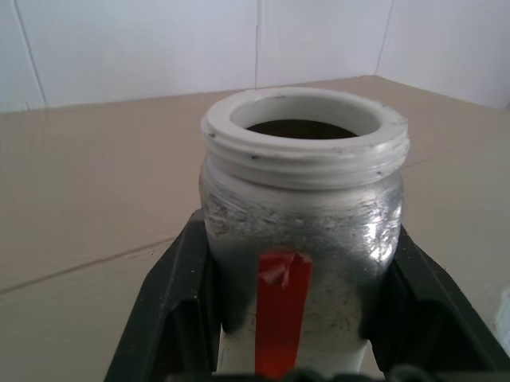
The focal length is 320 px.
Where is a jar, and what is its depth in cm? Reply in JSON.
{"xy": [321, 199], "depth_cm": 5.4}
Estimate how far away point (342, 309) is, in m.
0.06
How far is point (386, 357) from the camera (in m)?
0.07
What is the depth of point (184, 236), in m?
0.07
